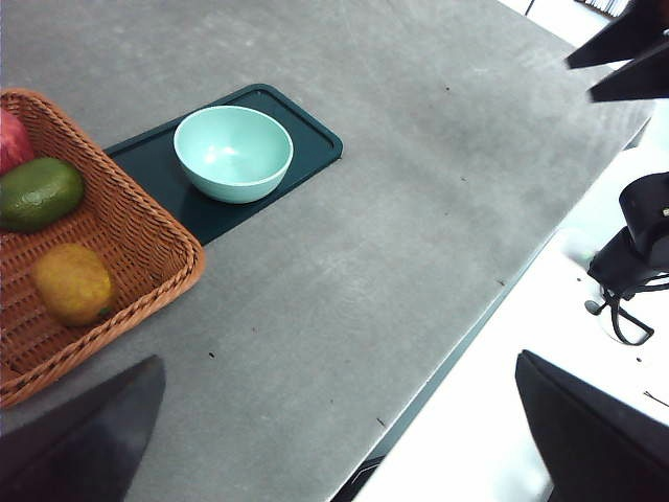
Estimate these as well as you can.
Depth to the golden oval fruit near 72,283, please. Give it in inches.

14.6

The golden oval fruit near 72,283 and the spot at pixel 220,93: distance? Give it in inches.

13.8

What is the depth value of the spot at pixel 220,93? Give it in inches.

24.7

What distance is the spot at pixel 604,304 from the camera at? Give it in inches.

20.9

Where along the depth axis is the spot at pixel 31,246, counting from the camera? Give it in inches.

17.0

